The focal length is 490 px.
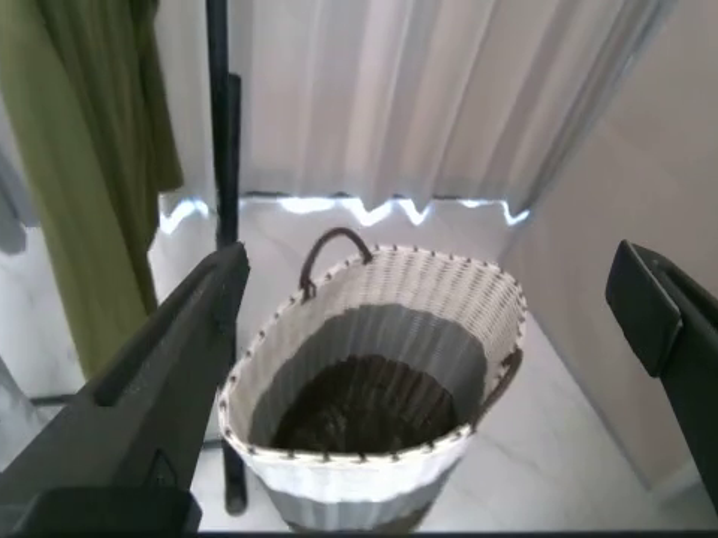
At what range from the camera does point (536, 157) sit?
1629mm

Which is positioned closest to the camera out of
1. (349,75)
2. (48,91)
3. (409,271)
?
(48,91)

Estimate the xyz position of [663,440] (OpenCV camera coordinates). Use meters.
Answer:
(0.693, 0.391, 1.040)

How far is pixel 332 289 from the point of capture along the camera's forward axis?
2.636 ft

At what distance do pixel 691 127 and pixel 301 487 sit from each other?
1.07 metres

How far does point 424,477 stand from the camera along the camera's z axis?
1.999ft

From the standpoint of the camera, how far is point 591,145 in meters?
1.26

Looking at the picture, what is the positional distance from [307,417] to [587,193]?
3.068 ft

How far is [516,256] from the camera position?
1.55 meters

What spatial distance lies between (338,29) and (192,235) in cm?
69.2

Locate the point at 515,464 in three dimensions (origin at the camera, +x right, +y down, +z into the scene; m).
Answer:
(0.350, 0.438, 1.053)

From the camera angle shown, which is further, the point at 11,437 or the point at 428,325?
the point at 428,325

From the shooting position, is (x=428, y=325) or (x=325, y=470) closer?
(x=325, y=470)

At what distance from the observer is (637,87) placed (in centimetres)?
111.9

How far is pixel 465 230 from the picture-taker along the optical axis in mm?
1653

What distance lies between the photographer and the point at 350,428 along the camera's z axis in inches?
40.45

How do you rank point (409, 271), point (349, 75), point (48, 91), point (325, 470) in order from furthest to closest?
1. point (349, 75)
2. point (409, 271)
3. point (325, 470)
4. point (48, 91)

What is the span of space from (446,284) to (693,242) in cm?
58.7

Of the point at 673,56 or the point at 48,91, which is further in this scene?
the point at 673,56

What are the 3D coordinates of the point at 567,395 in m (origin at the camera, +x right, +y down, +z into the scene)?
(0.543, 0.329, 1.214)

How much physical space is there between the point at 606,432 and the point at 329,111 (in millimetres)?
1112

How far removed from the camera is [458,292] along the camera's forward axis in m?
0.89

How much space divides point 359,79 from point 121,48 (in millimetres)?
891
